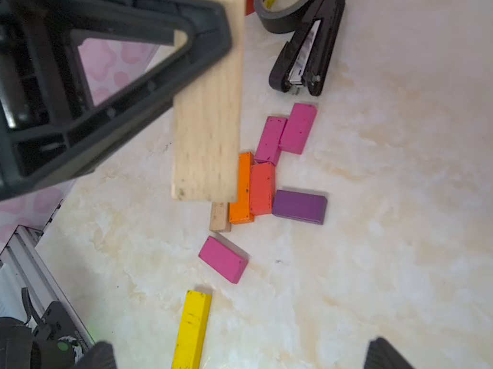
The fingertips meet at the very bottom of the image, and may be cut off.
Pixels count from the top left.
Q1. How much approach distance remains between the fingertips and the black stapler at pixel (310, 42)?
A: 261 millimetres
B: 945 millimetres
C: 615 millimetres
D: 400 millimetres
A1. D

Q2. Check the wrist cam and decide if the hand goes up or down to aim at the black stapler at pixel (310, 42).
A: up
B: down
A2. A

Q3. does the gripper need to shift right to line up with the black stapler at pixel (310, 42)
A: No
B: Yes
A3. B

